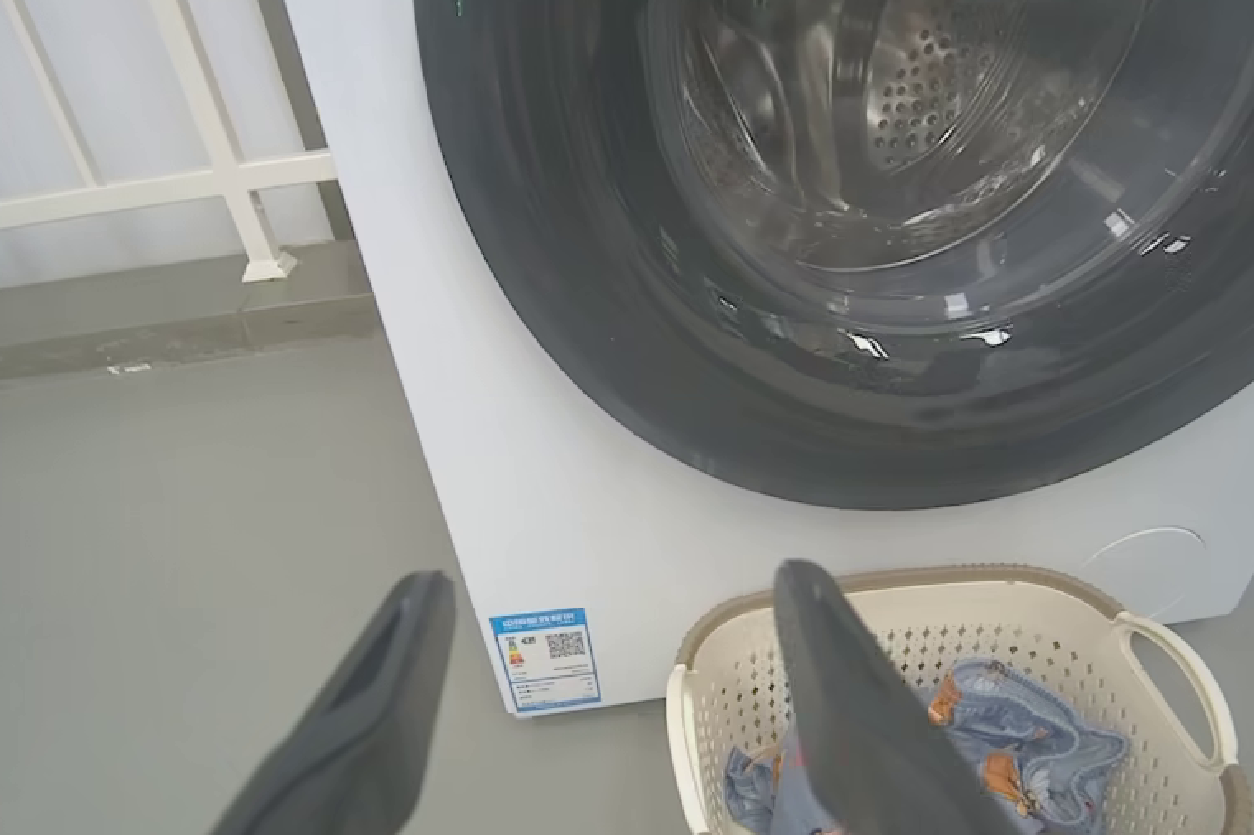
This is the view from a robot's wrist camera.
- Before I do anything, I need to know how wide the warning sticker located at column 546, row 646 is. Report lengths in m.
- It measures about 0.063 metres.
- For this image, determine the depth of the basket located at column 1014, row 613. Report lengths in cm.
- About 53.6 centimetres from the camera.
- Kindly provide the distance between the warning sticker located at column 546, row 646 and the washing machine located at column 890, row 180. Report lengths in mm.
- Straight line: 363 millimetres.
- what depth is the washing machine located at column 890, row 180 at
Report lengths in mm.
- 446 millimetres, roughly.
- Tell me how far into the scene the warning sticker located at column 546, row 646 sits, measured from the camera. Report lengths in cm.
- The warning sticker located at column 546, row 646 sits about 55.6 centimetres away.
